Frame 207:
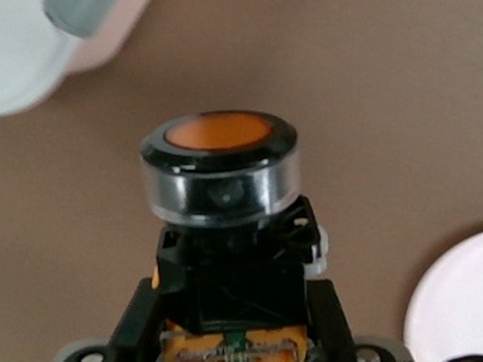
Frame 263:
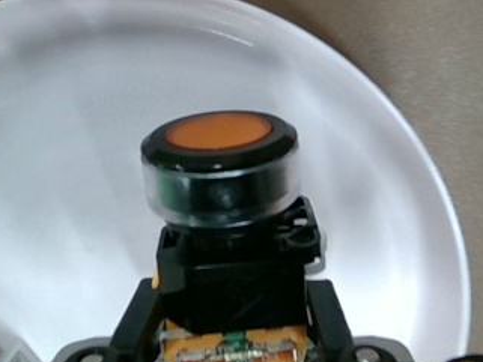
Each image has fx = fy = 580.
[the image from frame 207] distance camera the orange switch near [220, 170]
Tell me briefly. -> From where the picture was taken, the orange switch near [220, 170] is about 4.8 in away.
